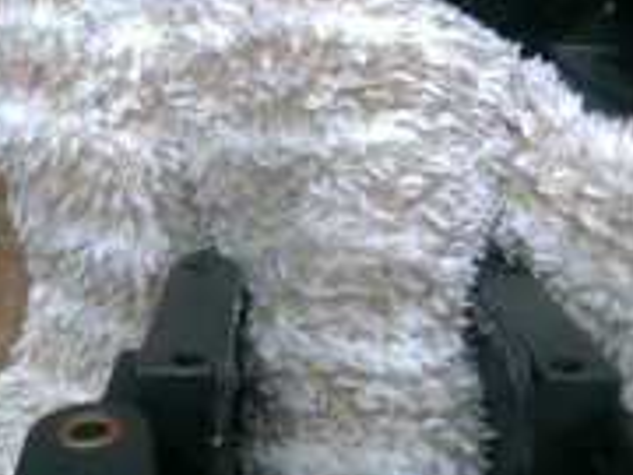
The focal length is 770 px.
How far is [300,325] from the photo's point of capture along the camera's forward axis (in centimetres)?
9.9

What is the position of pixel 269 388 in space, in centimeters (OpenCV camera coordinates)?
(-0.6, 1.9, 9.6)

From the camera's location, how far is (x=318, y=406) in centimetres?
9.3

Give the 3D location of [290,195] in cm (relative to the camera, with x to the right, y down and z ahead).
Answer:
(-0.4, -0.6, 11.5)

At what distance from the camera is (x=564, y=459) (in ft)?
0.268

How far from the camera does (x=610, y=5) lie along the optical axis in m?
1.874

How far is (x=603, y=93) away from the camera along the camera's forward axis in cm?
171.5

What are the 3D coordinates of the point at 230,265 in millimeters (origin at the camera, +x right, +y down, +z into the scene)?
(-13, 4, 113)

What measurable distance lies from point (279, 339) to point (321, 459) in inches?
0.68

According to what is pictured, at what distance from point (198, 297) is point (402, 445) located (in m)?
0.031

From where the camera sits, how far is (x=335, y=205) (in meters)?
0.110

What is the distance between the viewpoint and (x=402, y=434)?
0.296ft

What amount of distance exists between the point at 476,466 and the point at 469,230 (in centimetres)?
3.5

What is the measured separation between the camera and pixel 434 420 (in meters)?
0.091

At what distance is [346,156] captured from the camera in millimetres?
113

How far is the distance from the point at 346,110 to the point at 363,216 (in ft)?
0.064
